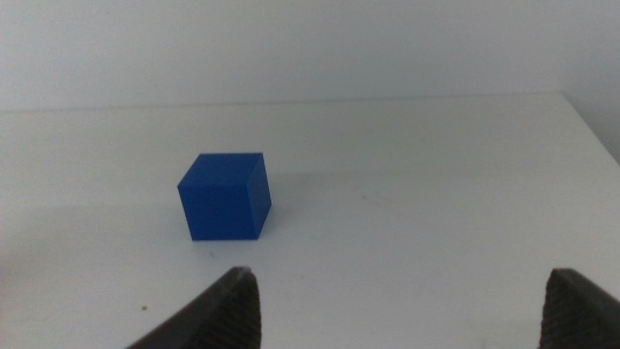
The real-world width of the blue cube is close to 7.1 cm.
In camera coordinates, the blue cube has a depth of 39.1 cm.
